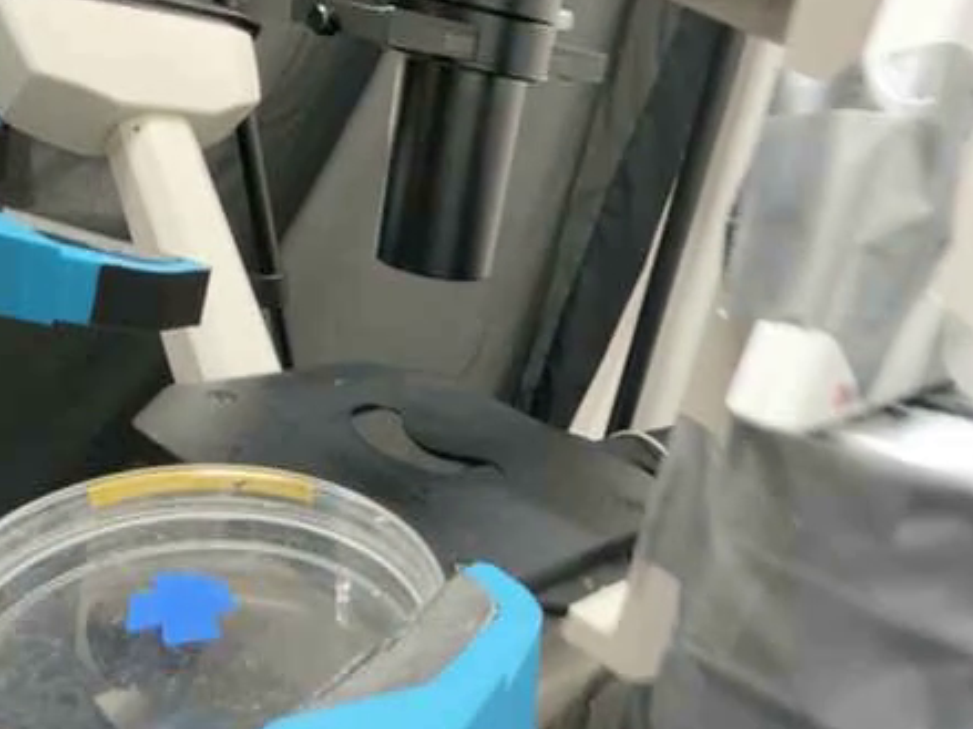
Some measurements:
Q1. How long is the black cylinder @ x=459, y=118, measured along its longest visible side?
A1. I make the black cylinder @ x=459, y=118 about 0.071 meters.

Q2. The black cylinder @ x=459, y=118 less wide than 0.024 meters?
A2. no

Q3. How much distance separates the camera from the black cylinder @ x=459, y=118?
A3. Somewhere near 0.342 meters.

